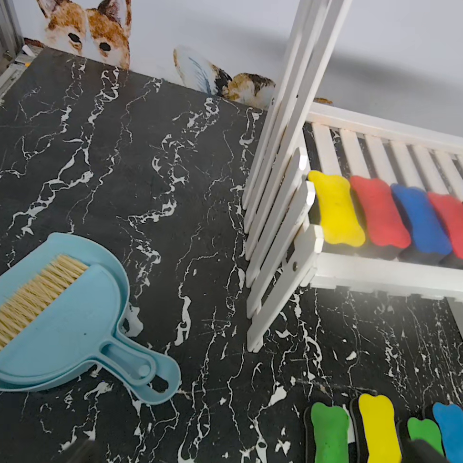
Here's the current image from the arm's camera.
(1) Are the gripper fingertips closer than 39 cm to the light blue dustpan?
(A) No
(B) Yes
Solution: (B)
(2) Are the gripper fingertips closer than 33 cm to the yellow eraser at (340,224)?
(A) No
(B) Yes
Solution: (B)
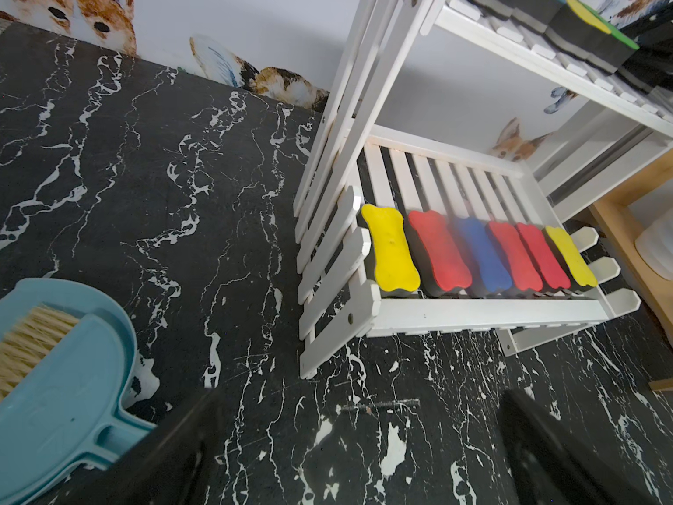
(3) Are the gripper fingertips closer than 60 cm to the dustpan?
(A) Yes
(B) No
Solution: (A)
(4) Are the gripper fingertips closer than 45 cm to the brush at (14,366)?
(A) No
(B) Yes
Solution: (B)
